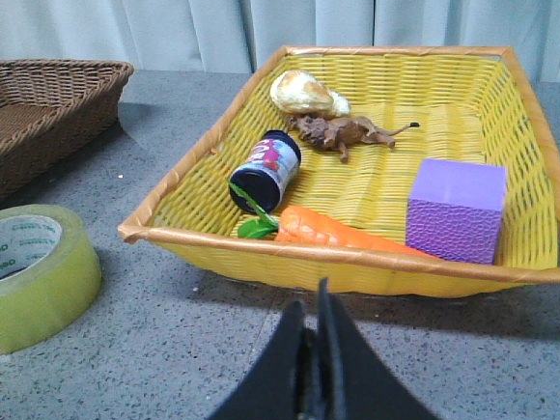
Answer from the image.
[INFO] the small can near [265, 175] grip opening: 1.8 inches
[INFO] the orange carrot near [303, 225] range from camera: 13.5 inches
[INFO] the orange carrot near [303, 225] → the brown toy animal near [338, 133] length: 7.2 inches
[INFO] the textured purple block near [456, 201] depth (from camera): 12.4 inches
